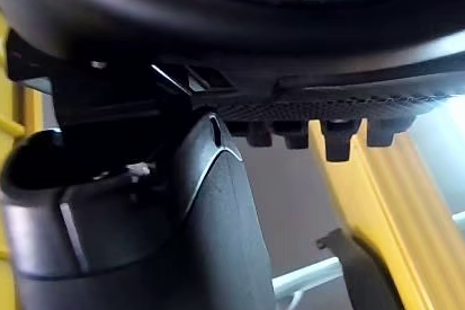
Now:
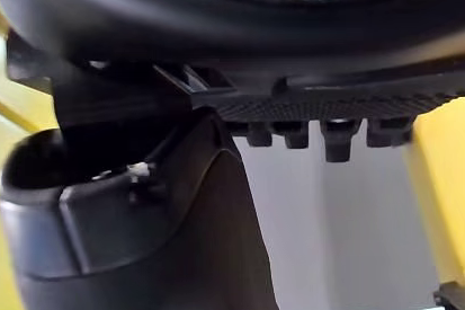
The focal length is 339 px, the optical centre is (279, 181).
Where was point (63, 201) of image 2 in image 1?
on the gripper
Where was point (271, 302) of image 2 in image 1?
on the gripper
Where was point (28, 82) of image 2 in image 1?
on the gripper
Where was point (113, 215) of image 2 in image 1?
on the gripper
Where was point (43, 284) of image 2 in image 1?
on the gripper
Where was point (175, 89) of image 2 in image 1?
on the gripper
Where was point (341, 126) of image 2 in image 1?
on the gripper
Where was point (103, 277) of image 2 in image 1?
on the gripper
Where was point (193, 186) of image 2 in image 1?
on the gripper
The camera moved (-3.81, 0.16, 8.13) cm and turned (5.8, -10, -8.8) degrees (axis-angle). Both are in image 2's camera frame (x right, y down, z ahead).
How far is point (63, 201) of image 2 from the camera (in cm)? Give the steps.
Match in image 1: it moves with the camera, so can't triangulate
Depth ≈ 5.1 cm
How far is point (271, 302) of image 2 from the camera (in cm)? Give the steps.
Match in image 1: it moves with the camera, so can't triangulate
Depth ≈ 9.3 cm
